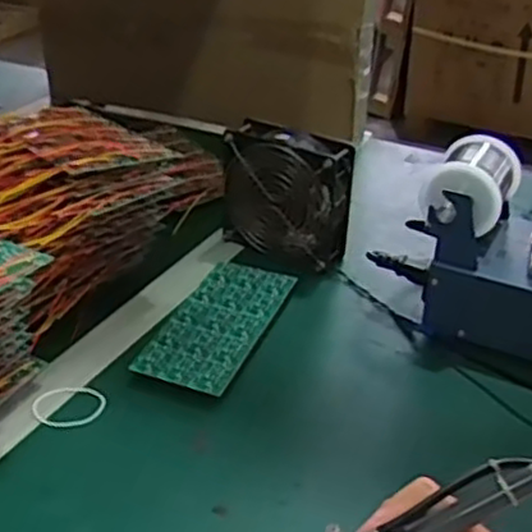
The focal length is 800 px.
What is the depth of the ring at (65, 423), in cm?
60.8
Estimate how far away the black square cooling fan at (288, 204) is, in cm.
76.3
